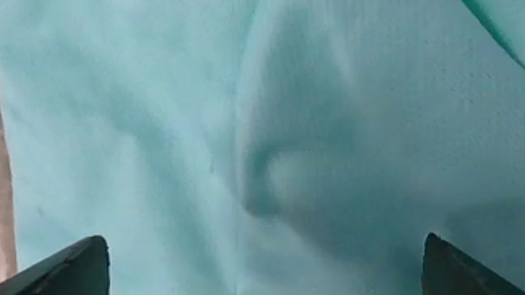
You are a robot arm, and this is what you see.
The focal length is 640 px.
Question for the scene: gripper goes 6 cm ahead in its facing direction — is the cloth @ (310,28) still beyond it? no
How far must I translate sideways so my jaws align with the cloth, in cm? right 1.1
